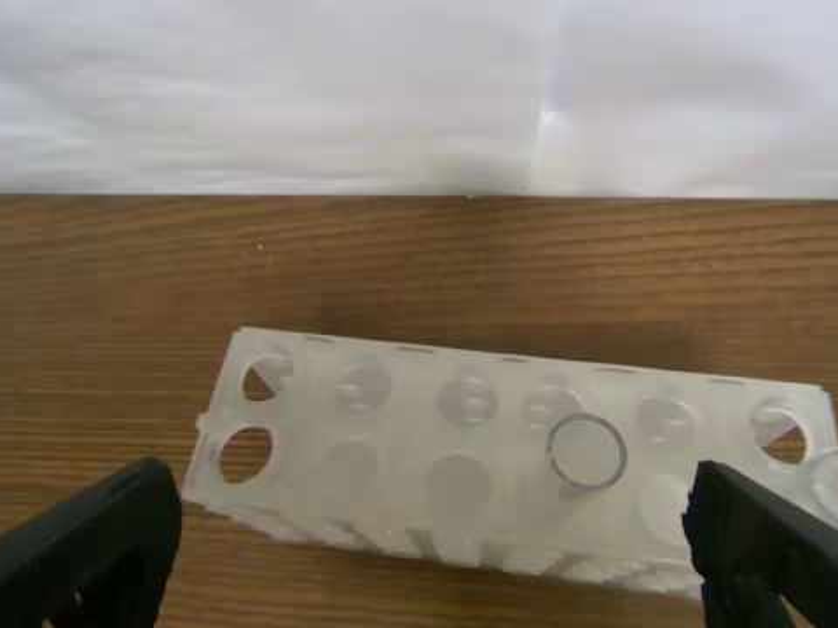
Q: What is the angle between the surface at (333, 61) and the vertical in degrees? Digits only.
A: 2
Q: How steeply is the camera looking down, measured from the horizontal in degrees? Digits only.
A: 61
